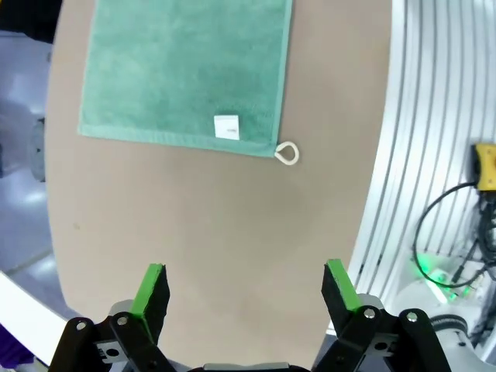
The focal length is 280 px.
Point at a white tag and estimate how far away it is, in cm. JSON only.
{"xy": [226, 124], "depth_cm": 36.1}
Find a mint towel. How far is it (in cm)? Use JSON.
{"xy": [173, 65], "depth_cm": 36.2}
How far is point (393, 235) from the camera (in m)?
0.47
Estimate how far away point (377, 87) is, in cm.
30.3
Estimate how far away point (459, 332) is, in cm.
31.3
